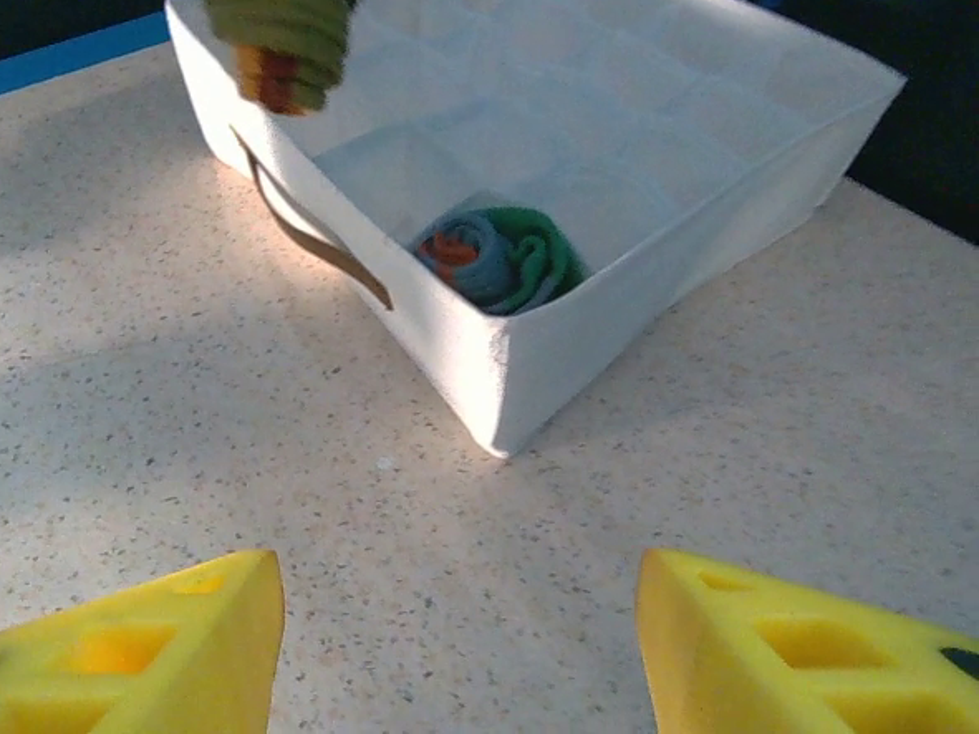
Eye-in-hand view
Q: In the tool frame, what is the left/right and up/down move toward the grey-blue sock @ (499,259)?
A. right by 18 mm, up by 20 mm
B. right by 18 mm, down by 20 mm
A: B
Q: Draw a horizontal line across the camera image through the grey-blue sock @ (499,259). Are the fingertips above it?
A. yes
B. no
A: B
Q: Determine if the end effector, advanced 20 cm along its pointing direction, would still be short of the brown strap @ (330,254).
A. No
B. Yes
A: B
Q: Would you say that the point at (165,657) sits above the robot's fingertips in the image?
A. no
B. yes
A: A
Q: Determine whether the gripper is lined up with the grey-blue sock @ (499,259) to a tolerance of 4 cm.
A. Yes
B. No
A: A
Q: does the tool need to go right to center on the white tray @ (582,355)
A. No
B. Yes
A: B
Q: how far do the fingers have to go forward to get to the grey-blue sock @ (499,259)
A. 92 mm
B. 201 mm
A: B
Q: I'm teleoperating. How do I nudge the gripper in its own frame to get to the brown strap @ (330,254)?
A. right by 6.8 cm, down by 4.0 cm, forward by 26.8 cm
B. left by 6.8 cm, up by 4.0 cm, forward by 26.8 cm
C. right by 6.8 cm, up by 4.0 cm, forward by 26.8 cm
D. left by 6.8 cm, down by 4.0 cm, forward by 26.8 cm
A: D
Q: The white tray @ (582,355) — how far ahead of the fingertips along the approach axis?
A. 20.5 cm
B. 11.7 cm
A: A
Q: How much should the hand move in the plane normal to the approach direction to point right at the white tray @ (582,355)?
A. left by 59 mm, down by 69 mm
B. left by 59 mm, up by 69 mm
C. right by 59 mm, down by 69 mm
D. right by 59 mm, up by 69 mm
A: C
